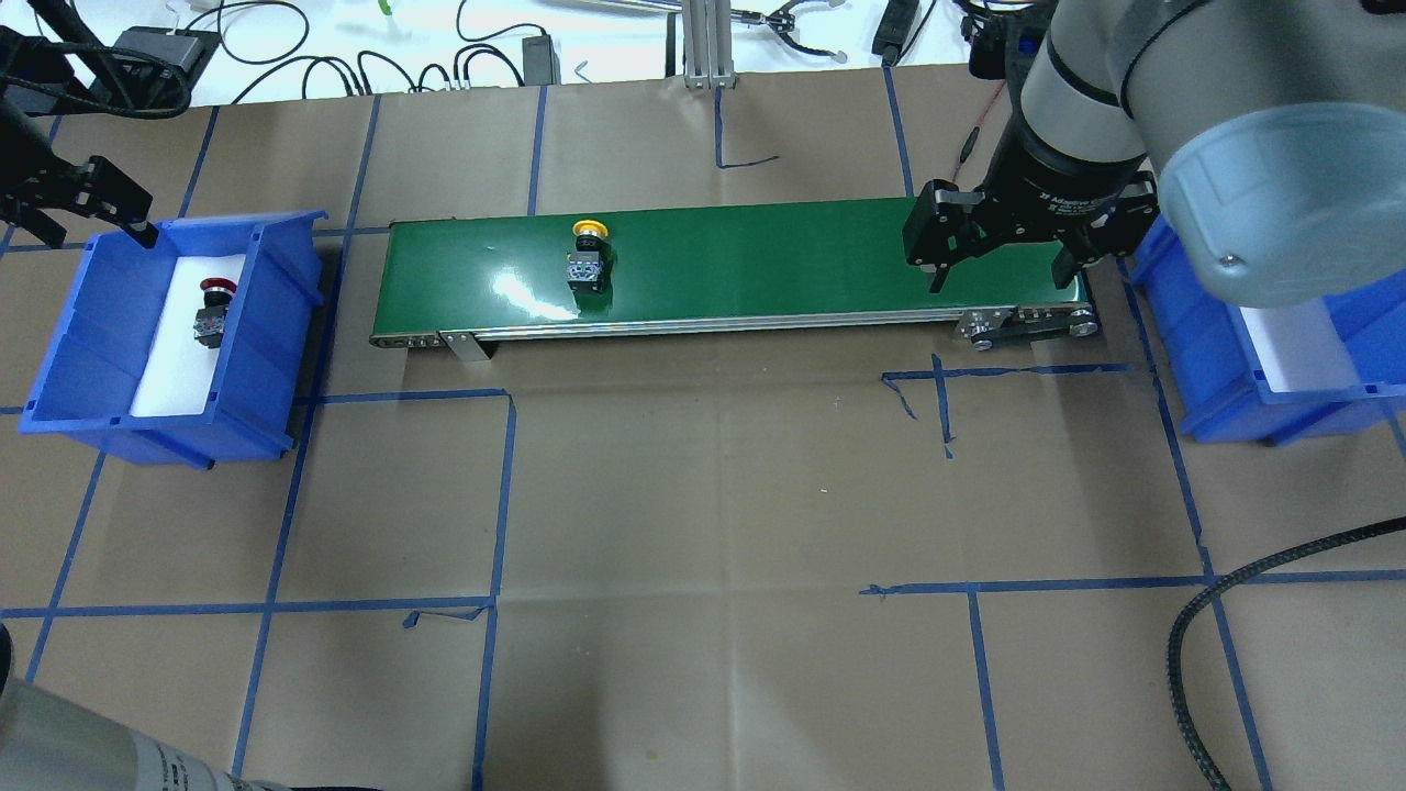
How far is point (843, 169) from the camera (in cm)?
99.9
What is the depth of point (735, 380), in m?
0.885
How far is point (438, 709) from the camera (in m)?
0.756
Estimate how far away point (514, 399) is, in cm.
89.3
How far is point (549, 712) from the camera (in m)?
0.747
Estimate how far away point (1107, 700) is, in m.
0.725
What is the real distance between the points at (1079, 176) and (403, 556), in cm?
72.6
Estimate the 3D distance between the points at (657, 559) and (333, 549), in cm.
35.3
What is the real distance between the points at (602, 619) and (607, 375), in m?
0.277
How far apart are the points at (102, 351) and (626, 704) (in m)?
0.689
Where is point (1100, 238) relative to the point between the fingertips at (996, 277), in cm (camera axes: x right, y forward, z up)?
5.1, -5.0, 1.8
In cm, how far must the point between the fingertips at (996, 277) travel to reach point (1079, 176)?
16.1
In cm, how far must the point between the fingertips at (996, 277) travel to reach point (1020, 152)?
16.3
